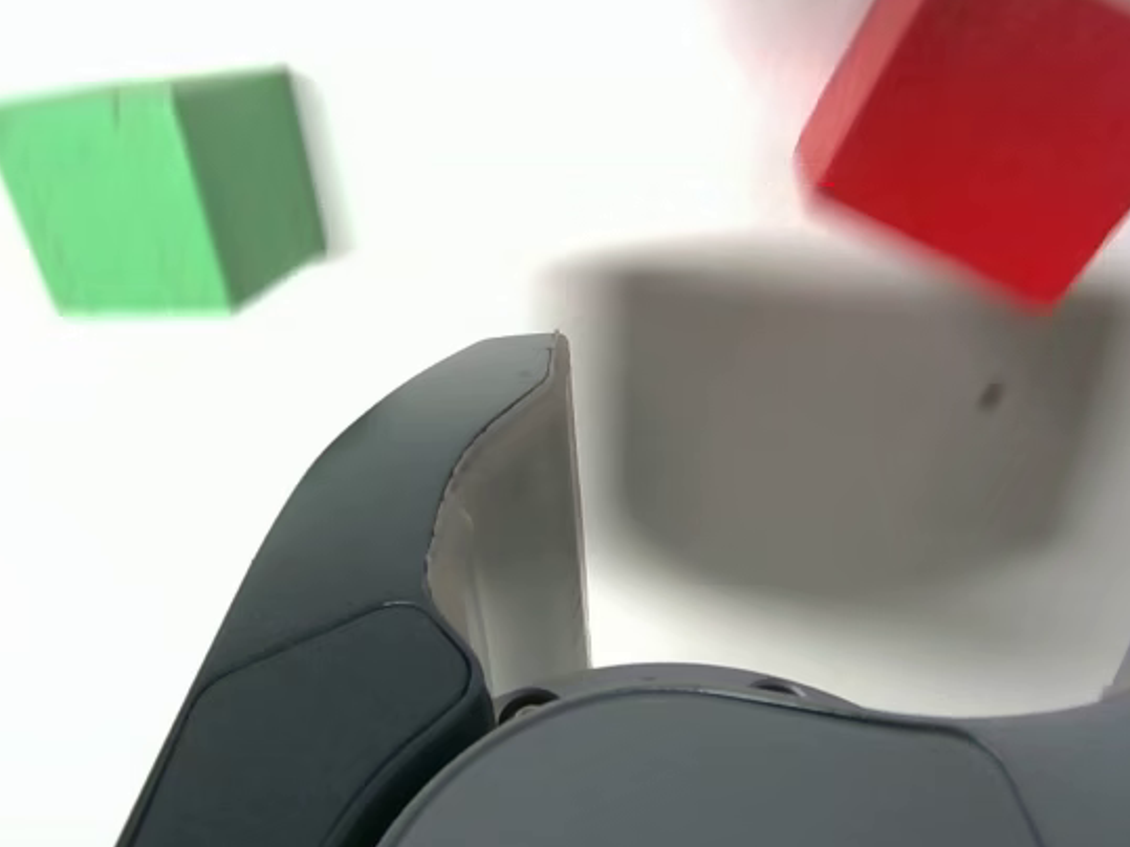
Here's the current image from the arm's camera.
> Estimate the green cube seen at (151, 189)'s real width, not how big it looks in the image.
About 0.055 m
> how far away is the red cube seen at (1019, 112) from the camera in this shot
About 0.107 m
